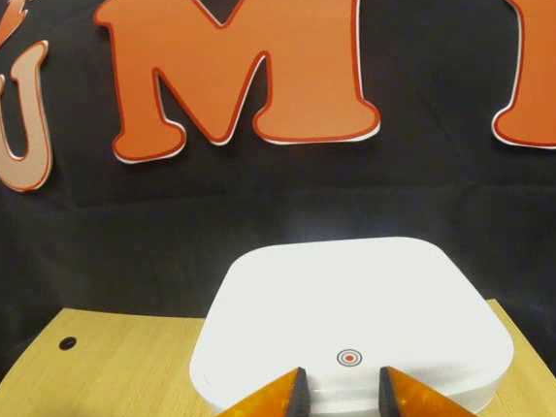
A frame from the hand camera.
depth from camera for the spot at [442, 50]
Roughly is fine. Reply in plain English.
I'd say 28 centimeters.

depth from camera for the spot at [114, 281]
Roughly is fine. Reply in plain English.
I'd say 54 centimeters.

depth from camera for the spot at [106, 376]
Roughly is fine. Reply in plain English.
I'd say 44 centimeters.

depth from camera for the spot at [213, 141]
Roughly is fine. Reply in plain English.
I'd say 37 centimeters.

